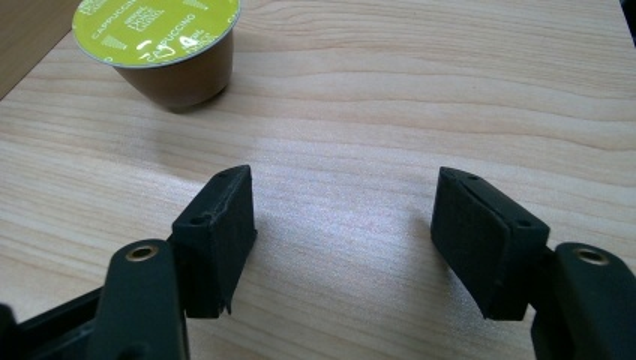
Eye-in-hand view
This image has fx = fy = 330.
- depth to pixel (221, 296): 0.064m.
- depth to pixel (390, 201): 0.112m.
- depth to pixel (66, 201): 0.112m.
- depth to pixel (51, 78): 0.140m.
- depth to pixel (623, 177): 0.117m.
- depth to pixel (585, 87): 0.139m.
